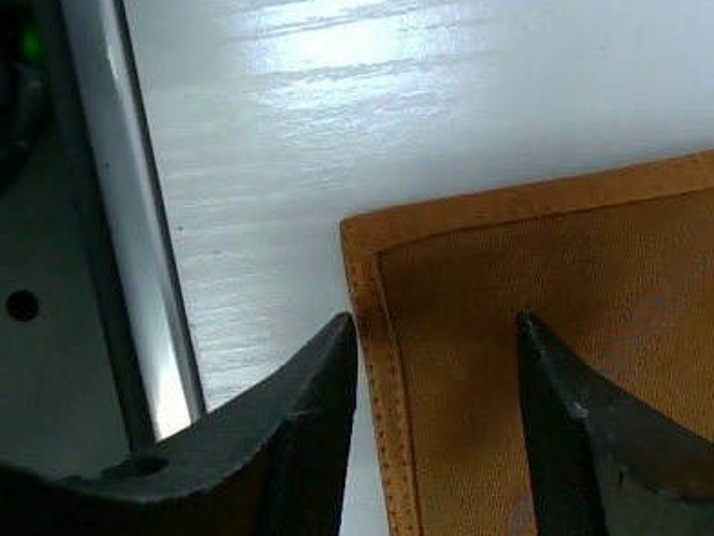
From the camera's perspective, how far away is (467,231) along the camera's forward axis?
15.3 cm

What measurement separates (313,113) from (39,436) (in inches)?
3.46

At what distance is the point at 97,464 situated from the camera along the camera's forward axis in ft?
0.517

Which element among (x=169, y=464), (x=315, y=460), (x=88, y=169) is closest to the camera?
(x=169, y=464)

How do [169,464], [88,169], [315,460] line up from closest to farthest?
[169,464], [315,460], [88,169]

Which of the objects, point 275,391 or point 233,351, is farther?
point 233,351

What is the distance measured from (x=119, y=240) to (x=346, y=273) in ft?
0.155

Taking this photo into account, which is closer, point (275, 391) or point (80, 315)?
point (275, 391)

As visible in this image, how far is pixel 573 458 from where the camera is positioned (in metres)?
0.081

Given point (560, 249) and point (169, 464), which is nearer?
point (169, 464)

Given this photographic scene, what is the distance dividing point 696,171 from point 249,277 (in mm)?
101

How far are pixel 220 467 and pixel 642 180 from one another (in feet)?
0.370

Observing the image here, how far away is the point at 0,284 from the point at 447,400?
96 mm

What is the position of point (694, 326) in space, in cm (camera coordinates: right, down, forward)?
(7.7, 1.3, 15.4)

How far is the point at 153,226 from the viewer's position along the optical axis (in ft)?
0.508

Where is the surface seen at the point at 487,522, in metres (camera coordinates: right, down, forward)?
(0.031, 0.059, 0.166)

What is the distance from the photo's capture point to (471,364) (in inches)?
6.25

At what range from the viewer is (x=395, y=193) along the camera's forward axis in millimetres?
153

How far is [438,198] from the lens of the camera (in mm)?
152

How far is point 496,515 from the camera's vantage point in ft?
0.542

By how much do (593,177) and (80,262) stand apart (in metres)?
0.108

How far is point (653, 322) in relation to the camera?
15.4cm

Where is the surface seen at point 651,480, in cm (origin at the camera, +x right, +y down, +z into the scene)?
(2.6, 1.9, 6.1)
